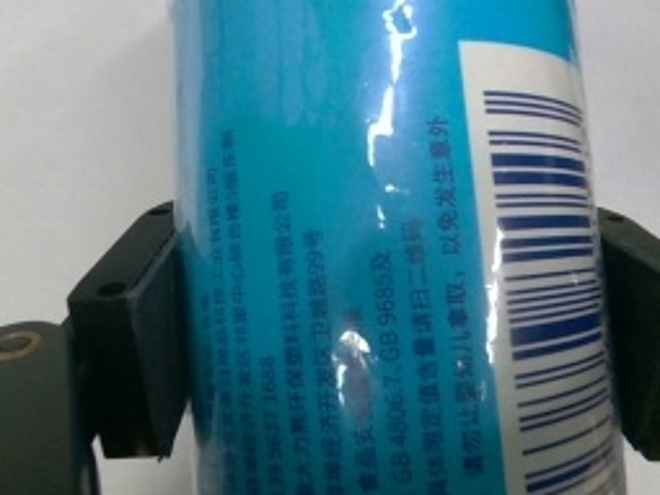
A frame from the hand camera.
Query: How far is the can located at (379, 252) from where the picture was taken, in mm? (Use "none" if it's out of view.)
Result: 67
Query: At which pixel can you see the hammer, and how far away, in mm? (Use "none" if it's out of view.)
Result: none
